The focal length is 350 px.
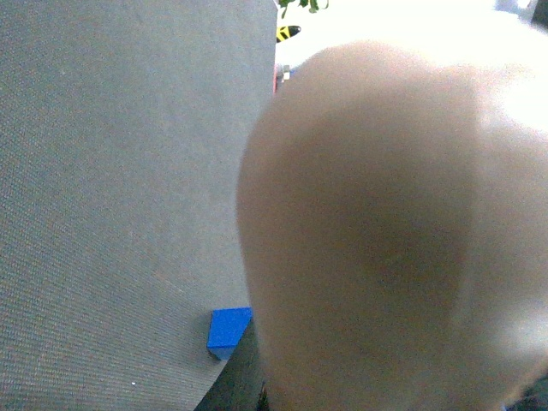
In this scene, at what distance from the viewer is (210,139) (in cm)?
45.1

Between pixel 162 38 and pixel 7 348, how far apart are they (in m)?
0.322

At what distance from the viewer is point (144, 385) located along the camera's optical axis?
26.4 centimetres

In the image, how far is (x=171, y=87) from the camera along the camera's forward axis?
373 millimetres

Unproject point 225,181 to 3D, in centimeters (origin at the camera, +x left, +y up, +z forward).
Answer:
(7.8, 4.3, 48.1)

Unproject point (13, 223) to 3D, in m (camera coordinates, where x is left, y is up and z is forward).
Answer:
(0.146, -0.006, 0.186)

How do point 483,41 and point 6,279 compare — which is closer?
point 483,41

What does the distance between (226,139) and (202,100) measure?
3.03 inches

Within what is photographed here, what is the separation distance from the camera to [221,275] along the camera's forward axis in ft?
1.366

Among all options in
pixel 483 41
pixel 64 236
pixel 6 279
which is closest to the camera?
pixel 483 41

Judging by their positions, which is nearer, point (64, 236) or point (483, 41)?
point (483, 41)

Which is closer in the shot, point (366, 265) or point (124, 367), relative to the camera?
point (366, 265)

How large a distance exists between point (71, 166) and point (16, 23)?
0.287ft

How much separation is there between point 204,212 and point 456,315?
0.369m

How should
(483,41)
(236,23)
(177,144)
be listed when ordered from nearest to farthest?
(483,41), (177,144), (236,23)

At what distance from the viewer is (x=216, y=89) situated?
501mm

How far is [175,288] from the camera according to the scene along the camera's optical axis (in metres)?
0.320

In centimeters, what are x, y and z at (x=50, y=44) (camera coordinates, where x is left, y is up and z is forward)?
(15.3, 11.2, 22.7)

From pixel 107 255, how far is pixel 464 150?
0.254 metres

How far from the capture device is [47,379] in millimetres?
192

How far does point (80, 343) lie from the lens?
21.5 cm

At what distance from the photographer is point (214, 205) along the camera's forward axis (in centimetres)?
43.1

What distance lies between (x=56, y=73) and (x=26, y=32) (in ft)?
0.084
